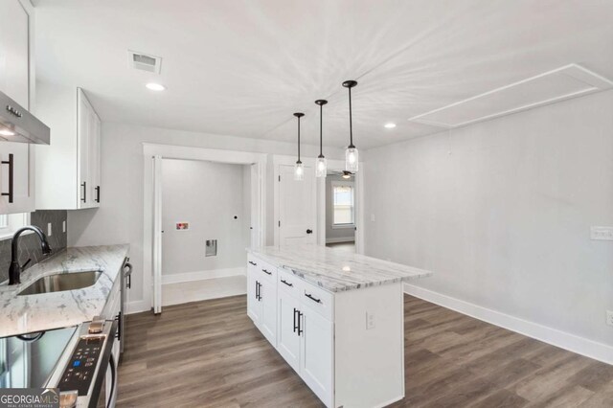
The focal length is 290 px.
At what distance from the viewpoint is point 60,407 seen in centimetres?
71

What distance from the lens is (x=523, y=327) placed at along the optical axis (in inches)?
129

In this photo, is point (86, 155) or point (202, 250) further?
point (202, 250)

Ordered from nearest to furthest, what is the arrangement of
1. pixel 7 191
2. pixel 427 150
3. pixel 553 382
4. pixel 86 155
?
pixel 7 191 → pixel 553 382 → pixel 86 155 → pixel 427 150

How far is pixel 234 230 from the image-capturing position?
19.3ft

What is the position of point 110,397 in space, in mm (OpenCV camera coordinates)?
(-916, 907, 1365)

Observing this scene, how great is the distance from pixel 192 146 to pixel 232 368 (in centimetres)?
295

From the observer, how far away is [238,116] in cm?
345

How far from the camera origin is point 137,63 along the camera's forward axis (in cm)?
214

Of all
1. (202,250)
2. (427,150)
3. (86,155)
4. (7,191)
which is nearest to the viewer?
(7,191)

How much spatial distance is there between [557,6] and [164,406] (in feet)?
11.4

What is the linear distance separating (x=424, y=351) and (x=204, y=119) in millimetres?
3538

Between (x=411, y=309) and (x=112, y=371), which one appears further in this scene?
(x=411, y=309)

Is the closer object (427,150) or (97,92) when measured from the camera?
(97,92)

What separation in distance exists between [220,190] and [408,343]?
4219 mm

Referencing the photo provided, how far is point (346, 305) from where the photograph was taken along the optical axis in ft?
6.41

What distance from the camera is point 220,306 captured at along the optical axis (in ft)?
13.5

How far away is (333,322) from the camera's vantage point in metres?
1.91

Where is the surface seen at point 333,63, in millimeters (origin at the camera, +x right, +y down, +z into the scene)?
(201, -1031, 2145)

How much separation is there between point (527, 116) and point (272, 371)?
3739 mm

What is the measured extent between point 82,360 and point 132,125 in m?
3.63

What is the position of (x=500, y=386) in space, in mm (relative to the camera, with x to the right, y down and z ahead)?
(1560, 1468, 2348)

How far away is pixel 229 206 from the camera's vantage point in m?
5.82
